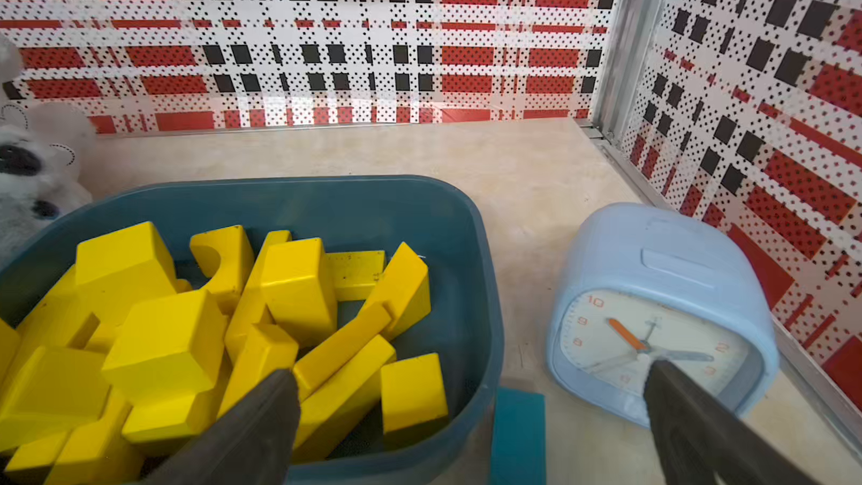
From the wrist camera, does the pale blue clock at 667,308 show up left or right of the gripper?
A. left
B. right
B. right
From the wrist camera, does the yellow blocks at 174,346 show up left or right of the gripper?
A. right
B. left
B. left
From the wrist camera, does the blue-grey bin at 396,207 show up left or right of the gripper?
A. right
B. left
B. left
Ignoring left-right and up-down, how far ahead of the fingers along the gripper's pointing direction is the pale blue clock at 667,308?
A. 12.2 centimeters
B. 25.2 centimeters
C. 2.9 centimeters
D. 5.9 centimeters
D. 5.9 centimeters
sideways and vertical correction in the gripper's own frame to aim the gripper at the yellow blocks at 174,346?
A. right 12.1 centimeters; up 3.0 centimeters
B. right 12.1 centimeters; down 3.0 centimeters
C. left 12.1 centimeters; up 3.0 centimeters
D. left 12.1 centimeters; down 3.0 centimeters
D. left 12.1 centimeters; down 3.0 centimeters
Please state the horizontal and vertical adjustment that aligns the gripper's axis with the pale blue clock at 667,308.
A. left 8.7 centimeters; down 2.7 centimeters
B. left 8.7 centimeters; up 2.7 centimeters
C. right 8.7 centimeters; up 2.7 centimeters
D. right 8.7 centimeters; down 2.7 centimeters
D. right 8.7 centimeters; down 2.7 centimeters
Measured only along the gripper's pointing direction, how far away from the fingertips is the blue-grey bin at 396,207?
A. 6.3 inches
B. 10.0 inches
A. 6.3 inches
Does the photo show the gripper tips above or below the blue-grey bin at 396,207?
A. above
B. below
B. below
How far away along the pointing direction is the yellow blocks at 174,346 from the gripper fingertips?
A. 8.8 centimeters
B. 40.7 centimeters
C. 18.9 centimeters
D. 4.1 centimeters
D. 4.1 centimeters
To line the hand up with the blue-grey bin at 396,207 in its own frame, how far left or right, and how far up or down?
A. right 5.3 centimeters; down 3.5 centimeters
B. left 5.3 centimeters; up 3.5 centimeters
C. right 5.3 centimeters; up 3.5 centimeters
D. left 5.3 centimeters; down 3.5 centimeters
D. left 5.3 centimeters; down 3.5 centimeters
